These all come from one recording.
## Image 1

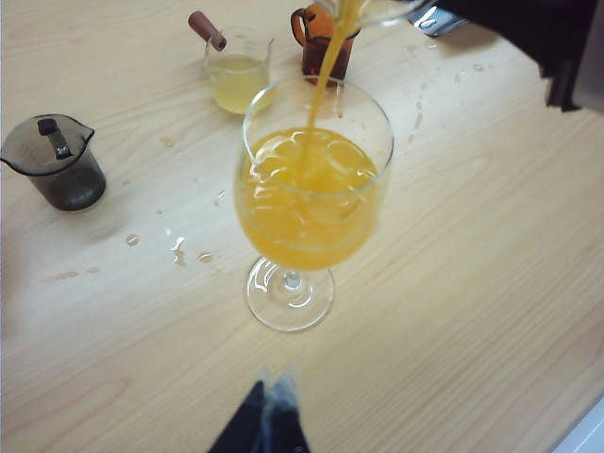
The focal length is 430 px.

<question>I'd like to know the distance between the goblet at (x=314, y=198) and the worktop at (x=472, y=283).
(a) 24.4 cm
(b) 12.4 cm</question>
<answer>a</answer>
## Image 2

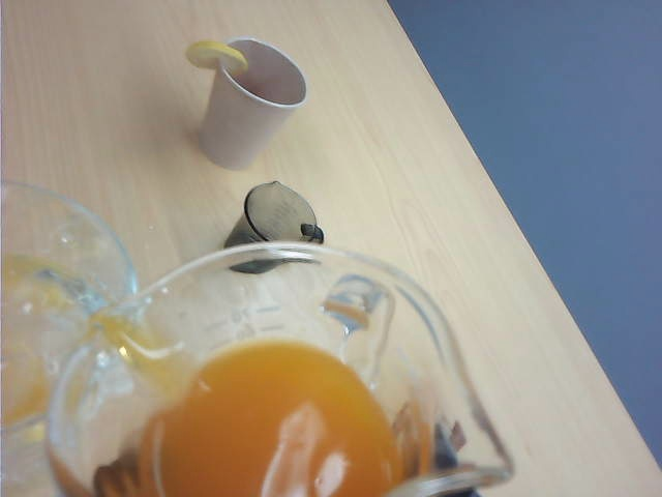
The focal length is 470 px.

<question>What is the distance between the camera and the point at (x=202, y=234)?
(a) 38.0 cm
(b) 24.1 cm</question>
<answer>a</answer>
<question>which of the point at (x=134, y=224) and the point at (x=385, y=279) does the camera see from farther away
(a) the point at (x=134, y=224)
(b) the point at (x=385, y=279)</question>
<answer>b</answer>
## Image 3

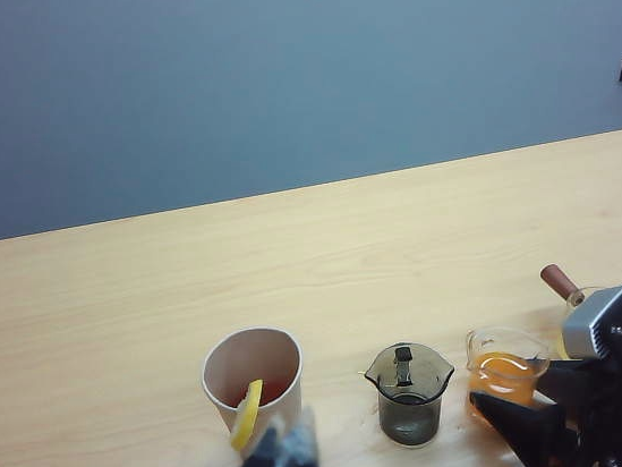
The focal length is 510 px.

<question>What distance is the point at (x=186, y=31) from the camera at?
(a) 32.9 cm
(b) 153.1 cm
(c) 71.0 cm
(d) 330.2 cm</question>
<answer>b</answer>
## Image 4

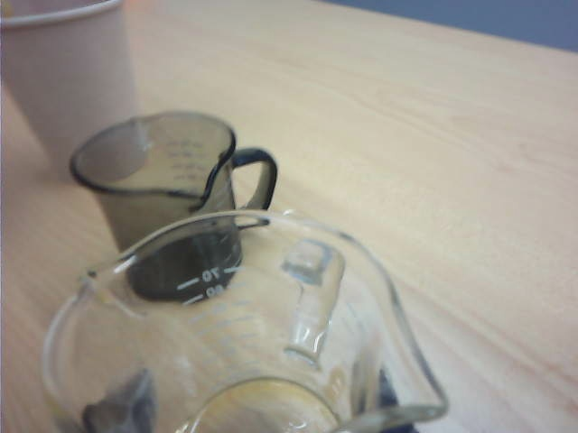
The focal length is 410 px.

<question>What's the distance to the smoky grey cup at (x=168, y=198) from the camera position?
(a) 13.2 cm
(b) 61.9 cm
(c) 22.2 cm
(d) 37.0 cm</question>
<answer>a</answer>
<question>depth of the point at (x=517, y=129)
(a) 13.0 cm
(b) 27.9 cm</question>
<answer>b</answer>
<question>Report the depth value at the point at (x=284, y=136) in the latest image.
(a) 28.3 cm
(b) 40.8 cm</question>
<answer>a</answer>
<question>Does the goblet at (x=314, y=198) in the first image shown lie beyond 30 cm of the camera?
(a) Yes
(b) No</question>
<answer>b</answer>
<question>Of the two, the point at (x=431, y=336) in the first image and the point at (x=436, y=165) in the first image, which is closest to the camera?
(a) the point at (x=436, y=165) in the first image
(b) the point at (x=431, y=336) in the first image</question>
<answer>b</answer>
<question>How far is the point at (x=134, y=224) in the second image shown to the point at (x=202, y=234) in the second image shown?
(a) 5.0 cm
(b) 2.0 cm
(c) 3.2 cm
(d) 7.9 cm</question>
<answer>a</answer>
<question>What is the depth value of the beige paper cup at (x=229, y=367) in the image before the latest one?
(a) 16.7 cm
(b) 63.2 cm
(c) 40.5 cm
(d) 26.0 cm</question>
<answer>c</answer>
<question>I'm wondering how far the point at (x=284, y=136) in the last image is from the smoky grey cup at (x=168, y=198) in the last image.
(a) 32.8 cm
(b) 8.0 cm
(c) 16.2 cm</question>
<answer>c</answer>
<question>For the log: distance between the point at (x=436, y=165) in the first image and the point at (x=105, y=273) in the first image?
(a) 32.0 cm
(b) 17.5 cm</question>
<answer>a</answer>
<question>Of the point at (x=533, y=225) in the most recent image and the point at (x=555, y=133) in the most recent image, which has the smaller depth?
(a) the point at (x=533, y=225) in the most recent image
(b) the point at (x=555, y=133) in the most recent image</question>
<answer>a</answer>
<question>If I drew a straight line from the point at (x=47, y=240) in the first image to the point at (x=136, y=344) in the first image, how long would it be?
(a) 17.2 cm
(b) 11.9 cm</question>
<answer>b</answer>
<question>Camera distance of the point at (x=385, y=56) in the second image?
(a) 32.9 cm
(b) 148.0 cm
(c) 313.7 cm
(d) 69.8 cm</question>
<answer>d</answer>
